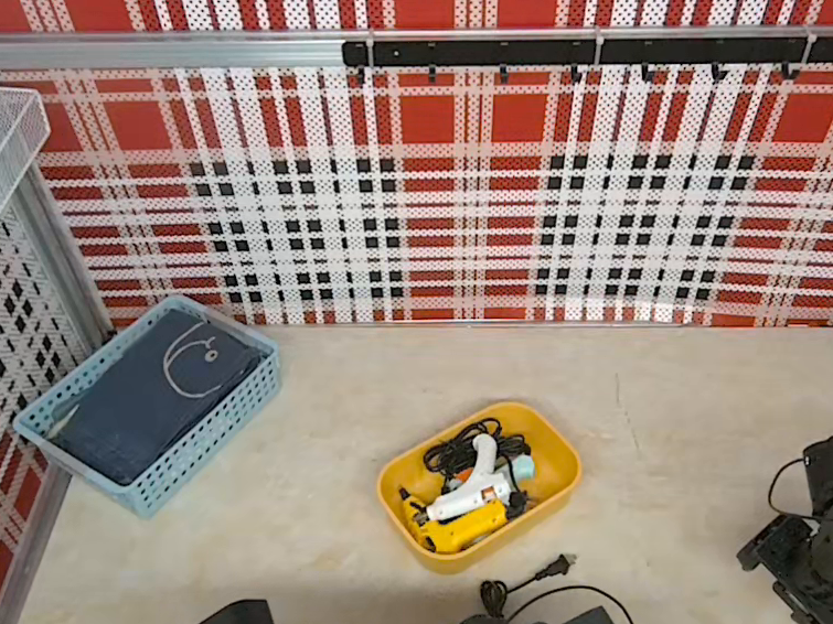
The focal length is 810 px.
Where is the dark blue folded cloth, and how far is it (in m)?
(183, 362), 1.093 m
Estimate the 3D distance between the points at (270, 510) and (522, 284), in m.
0.513
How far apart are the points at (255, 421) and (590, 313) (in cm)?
54.3
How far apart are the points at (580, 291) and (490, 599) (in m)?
0.542
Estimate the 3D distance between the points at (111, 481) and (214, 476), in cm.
13.8
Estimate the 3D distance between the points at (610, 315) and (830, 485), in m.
0.611
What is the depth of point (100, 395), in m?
1.091
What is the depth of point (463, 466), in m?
1.035
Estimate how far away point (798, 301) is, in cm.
124.6
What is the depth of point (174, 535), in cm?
101.9
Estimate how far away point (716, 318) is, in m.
1.274
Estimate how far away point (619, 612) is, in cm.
71.0
